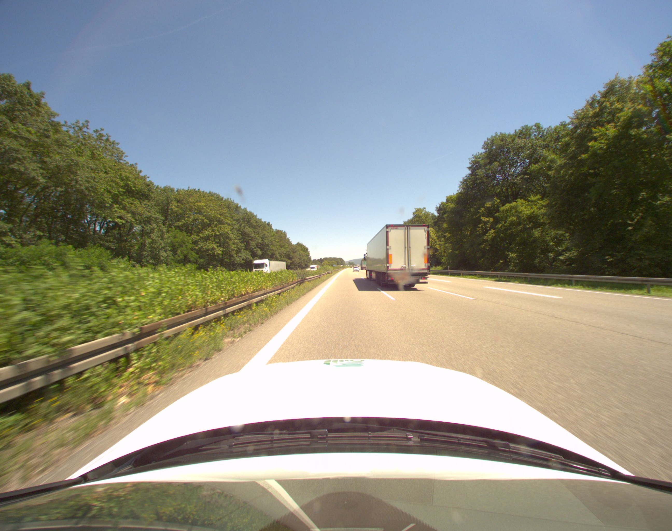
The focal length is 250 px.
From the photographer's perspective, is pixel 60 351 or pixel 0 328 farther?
pixel 60 351

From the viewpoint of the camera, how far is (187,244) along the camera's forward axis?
157 feet

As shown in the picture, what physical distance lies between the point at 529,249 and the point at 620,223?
8.61 metres

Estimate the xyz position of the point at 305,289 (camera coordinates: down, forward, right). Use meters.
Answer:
(1.55, 15.45, -2.20)

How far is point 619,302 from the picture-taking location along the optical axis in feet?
31.2

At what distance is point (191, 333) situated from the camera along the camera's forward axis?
4.08 m

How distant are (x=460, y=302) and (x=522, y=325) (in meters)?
3.92

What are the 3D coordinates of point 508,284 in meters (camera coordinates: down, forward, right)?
(1.50, 18.81, 12.54)

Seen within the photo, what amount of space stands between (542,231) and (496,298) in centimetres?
2317

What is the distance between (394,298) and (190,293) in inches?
346

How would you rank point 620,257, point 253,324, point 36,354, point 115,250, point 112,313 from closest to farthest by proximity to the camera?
1. point 36,354
2. point 112,313
3. point 253,324
4. point 620,257
5. point 115,250

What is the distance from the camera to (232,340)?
17.4 ft

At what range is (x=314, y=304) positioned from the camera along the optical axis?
1025 cm

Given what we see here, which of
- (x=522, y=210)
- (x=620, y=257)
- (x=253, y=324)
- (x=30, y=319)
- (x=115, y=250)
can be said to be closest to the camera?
(x=30, y=319)

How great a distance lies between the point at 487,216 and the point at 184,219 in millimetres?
62483

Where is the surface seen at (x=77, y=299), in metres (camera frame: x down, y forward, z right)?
(0.43, 3.12, -3.26)

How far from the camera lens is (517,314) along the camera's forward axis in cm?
764

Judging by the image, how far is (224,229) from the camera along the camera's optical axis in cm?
5468

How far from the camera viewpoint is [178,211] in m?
50.7

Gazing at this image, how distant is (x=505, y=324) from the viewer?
20.7 ft

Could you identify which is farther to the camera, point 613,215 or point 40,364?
point 613,215

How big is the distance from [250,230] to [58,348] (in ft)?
231
